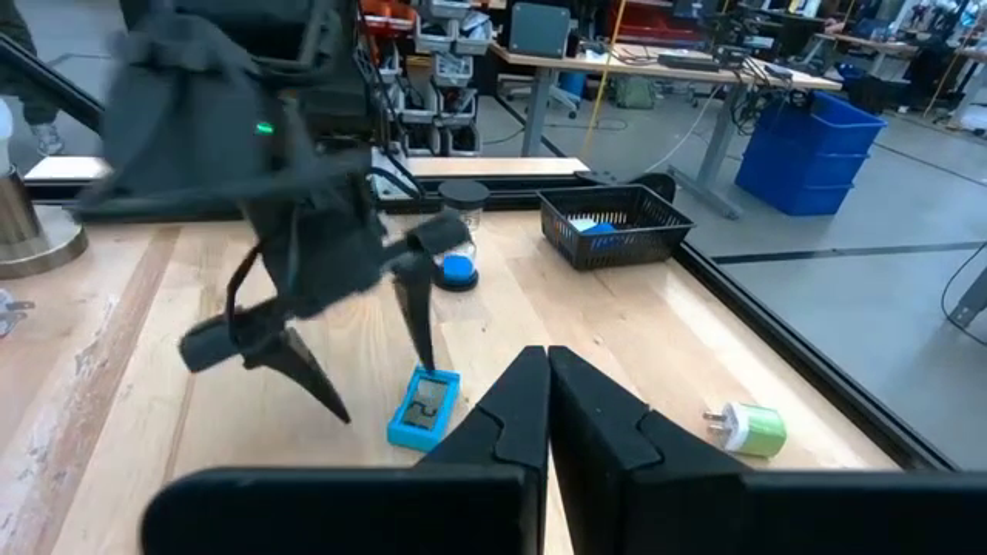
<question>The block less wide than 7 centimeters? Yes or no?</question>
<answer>yes</answer>
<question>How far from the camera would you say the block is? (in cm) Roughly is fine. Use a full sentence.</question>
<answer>The block sits 35 centimeters from the camera.</answer>
